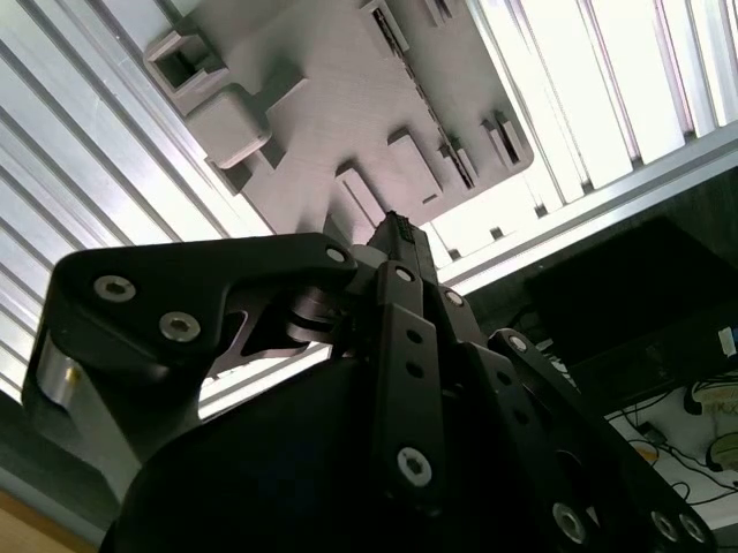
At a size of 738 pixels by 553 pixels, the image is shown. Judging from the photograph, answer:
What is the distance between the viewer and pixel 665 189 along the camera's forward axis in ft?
1.19

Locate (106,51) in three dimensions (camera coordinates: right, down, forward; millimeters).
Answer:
(-185, -158, 320)

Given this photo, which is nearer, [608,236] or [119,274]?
[119,274]

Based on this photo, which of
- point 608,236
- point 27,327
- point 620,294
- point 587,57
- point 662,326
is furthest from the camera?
point 608,236

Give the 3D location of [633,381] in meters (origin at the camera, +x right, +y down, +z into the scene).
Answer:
(0.632, 0.258, 1.076)

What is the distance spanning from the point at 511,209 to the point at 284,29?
219mm

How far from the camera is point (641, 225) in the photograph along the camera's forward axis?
1231mm

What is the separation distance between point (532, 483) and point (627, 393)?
1.22 metres

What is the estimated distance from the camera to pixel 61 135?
0.35 metres

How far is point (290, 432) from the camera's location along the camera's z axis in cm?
6.9

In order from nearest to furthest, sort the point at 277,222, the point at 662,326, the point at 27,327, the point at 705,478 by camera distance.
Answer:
the point at 277,222
the point at 27,327
the point at 662,326
the point at 705,478

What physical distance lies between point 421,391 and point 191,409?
1.56 inches

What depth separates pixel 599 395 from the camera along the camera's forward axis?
3.625 ft

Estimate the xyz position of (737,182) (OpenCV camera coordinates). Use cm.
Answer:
(94.3, -23.3, 115.2)

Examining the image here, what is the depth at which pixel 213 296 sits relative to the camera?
84mm

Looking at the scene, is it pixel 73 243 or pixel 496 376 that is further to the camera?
pixel 73 243

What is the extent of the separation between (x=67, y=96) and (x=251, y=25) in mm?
153

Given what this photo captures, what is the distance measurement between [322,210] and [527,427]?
1.012 ft

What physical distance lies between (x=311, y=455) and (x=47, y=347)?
1.87 inches

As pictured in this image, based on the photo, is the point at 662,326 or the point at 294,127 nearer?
the point at 294,127

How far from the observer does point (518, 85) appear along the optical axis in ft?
1.07

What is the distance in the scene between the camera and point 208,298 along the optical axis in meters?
0.08

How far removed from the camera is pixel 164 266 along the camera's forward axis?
0.09 metres
